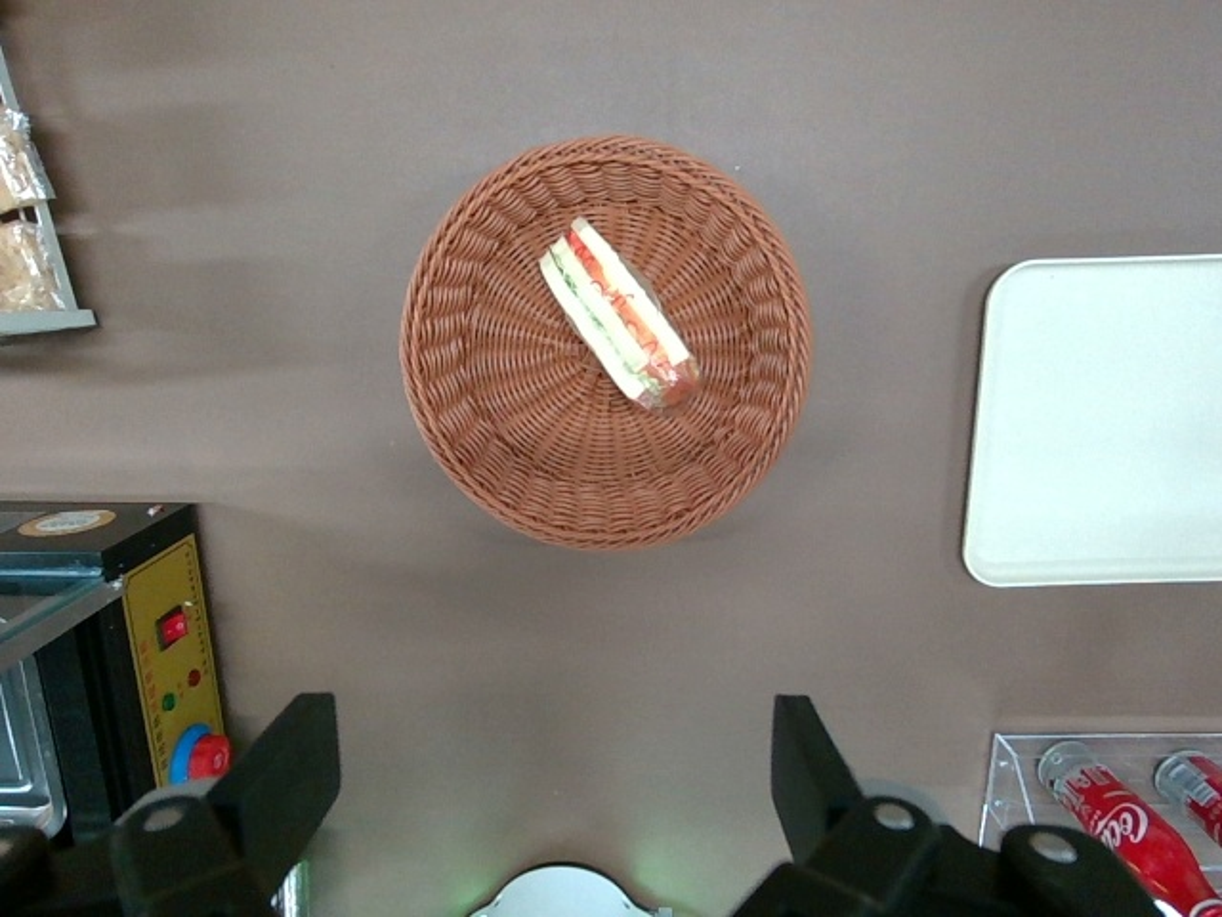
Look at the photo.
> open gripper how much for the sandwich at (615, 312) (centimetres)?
Roughly 5.1 cm.
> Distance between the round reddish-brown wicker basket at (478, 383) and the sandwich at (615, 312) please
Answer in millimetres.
Roughly 151 mm.
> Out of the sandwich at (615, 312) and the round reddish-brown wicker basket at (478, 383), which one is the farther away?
The round reddish-brown wicker basket.
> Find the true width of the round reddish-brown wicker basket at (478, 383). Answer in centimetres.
Roughly 29.2 cm.
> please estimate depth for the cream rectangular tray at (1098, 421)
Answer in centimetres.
Roughly 59.1 cm.
